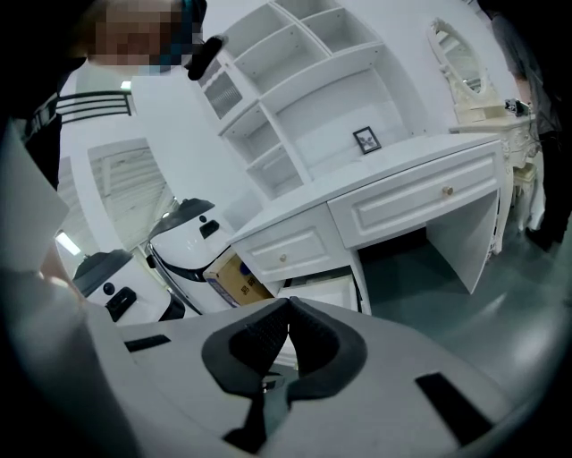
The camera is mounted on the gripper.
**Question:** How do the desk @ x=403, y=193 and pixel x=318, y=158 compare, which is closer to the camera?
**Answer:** Looks like the desk @ x=403, y=193.

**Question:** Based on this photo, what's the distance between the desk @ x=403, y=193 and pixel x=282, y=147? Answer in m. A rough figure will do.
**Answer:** The distance is about 0.62 m.

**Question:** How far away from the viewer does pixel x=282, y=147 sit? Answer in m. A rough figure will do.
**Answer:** Somewhere near 0.66 m.

